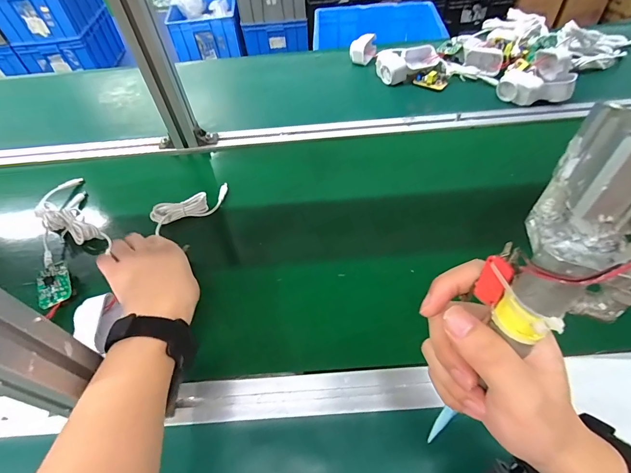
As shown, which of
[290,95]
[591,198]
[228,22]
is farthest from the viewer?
[228,22]

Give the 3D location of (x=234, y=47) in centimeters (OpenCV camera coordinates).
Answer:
(-54.7, -127.4, 240.2)

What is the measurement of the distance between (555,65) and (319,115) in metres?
0.461

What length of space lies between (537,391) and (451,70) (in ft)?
2.343

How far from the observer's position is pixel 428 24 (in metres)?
1.258

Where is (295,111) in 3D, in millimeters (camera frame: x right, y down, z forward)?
(-47, -285, 816)

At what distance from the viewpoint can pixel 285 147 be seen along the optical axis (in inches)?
26.15

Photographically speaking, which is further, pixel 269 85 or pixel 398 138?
pixel 269 85

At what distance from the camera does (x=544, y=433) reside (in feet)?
0.607

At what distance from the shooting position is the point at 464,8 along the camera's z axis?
2.378m

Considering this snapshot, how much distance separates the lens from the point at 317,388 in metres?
0.373

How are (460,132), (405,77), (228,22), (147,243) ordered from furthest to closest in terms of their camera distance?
(228,22), (405,77), (460,132), (147,243)

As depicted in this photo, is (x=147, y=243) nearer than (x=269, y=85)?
Yes

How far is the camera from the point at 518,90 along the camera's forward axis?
647mm

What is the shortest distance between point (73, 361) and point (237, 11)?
257.8 cm

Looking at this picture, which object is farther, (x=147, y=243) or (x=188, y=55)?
(x=188, y=55)

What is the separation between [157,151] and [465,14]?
100.73 inches

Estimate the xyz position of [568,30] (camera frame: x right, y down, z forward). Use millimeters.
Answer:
(506, -411, 712)

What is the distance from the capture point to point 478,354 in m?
0.187

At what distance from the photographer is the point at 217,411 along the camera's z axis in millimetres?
363

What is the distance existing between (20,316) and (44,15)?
2735 millimetres

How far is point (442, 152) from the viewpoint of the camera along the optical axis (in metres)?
0.636

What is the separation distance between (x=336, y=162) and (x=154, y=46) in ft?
1.124
